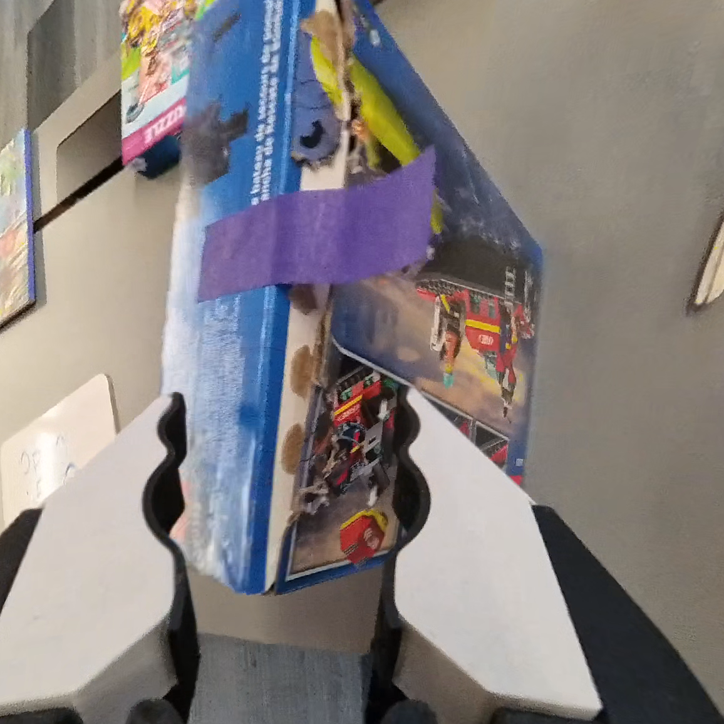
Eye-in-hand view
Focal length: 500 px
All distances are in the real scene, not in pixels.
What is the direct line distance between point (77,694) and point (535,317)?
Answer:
35.0 centimeters
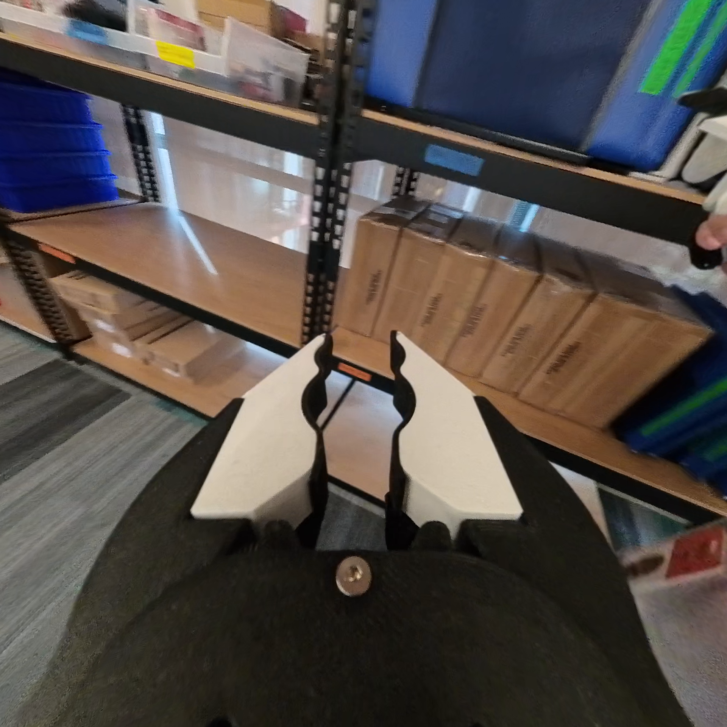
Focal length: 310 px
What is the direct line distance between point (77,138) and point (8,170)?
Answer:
27.7 centimeters
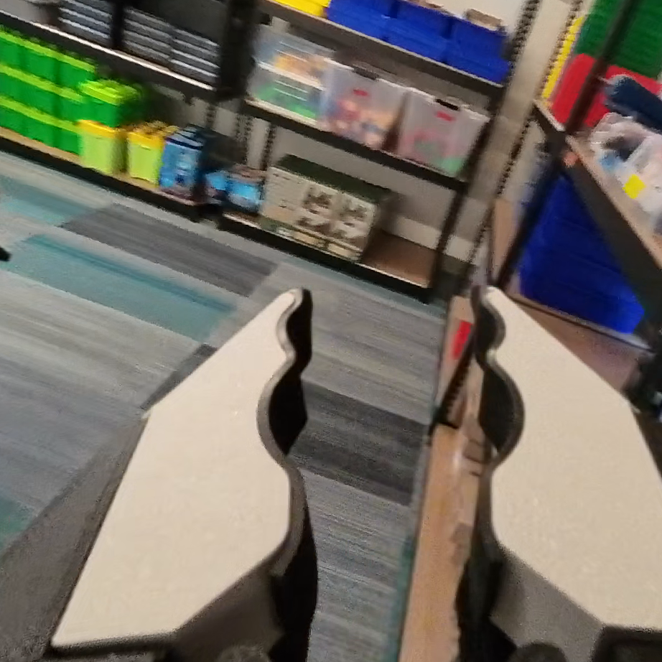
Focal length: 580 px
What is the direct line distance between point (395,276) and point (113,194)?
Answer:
155.3 centimeters
